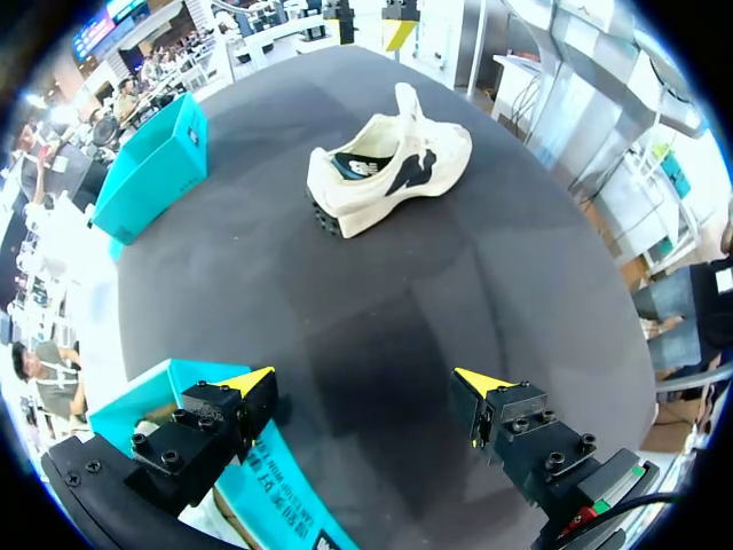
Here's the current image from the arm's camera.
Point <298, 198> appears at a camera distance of 36cm.
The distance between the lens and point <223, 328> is 30cm.
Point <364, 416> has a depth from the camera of 25cm.
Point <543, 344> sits 26cm from the camera.
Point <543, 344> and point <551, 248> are 16cm apart.
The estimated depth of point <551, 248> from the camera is 31cm.
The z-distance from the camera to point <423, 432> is 24cm.
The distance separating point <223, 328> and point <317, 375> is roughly 15cm.
